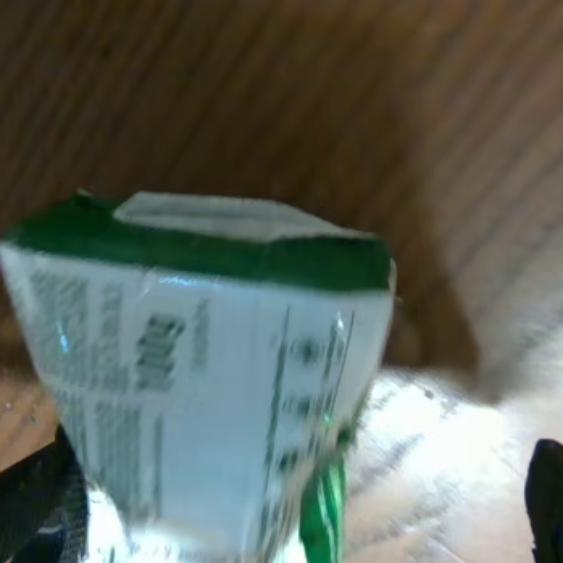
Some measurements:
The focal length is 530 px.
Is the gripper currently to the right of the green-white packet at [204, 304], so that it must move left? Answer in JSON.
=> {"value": true}
